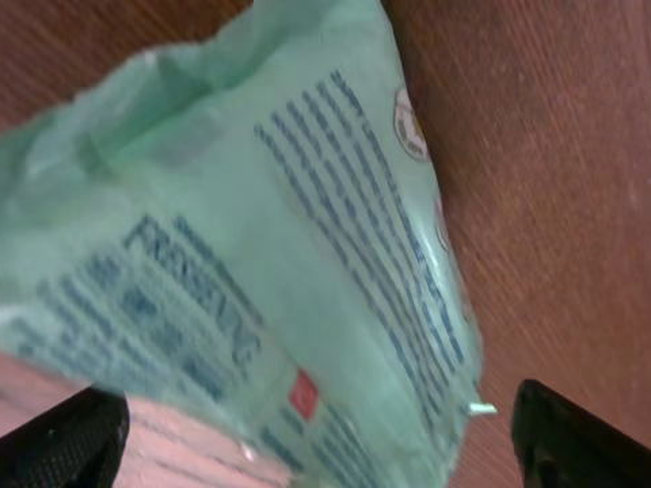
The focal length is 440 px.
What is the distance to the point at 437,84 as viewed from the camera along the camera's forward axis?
9.5 cm

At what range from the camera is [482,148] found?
0.352 ft

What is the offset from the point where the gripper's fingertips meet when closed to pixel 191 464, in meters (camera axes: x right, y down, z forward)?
(-0.035, 0.026, 0.026)

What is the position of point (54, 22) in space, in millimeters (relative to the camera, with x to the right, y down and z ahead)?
(-42, -34, 67)

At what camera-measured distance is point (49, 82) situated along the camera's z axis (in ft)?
0.229

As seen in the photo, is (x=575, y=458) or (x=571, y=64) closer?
(x=575, y=458)

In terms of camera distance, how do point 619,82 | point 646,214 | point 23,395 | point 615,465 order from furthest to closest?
point 646,214 > point 619,82 > point 23,395 > point 615,465

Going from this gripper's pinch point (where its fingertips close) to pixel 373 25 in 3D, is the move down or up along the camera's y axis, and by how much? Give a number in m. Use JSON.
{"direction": "up", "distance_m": 0.073}

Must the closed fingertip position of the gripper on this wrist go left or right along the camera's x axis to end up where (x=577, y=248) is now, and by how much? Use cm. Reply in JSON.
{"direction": "right", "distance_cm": 8.1}

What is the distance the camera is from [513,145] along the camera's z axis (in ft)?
0.363

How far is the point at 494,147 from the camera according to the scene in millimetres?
109

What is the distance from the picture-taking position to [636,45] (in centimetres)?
11.0

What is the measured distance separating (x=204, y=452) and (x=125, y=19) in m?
0.106

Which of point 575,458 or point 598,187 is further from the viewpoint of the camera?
point 598,187

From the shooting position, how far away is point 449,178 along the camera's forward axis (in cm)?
10.8

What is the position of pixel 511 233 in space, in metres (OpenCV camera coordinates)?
(0.052, -0.003, 0.125)

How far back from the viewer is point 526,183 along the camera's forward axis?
11.8 cm

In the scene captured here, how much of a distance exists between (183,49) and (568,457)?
0.309ft

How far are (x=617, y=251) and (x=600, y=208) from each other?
0.024 metres

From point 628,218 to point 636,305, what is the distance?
4.6 cm

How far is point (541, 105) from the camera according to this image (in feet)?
0.354

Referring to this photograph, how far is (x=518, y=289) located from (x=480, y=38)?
77 millimetres

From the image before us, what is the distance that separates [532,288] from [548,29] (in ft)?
0.247

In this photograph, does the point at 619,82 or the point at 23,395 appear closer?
the point at 23,395

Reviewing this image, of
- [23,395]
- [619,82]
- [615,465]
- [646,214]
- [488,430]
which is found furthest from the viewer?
[488,430]

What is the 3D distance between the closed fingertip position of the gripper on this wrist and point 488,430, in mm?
105

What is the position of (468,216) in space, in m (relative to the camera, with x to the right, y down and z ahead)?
(0.037, -0.007, 0.116)
